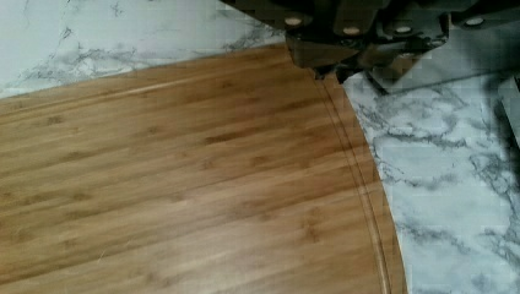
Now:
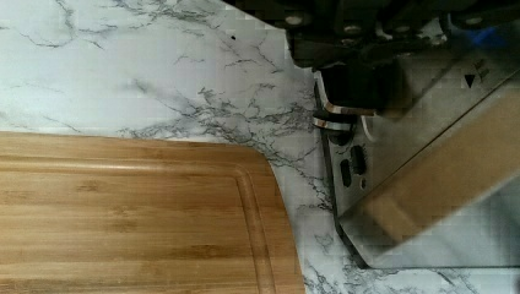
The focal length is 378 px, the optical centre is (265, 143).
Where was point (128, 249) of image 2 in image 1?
[258, 112]
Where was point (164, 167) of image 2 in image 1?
[261, 64]
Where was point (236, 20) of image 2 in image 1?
out of view
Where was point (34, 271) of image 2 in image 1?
[219, 131]
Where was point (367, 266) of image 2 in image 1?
[387, 93]
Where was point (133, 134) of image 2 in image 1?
[231, 48]
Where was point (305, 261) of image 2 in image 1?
[351, 99]
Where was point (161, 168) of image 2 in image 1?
[259, 65]
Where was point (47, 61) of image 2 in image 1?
[161, 13]
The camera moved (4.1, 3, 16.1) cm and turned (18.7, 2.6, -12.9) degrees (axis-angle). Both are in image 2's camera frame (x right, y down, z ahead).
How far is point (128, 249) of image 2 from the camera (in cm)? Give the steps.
Same point in image 1: (258, 112)
Lens distortion: small
Corrected for the turn = (258, 112) rotated by (-18.7, -2.6, 12.9) degrees = (233, 234)
Shift in x = 233 - 128 = 105 px
Pixels from centre = 233 - 265 = -32 px
Depth = (focal length * move right - pixels from centre * move ahead) / shift = (378 * 4.1 - (-32) * 16.1) / 105 = (1549.8 - (-515.2)) / 105 = 2065 / 105 = 19.7 cm
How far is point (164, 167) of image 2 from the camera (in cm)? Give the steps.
Same point in image 1: (261, 64)
Lens distortion: small
Corrected for the turn = (261, 64) rotated by (-18.7, -2.6, 12.9) degrees = (248, 187)
Shift in x = 248 - 164 = 84 px
Pixels from centre = 248 - 265 = -17 px
Depth = (focal length * move right - pixels from centre * move ahead) / shift = (378 * 4.1 - (-17) * 16.1) / 84 = (1549.8 - (-273.7)) / 84 = 1823.5 / 84 = 21.7 cm
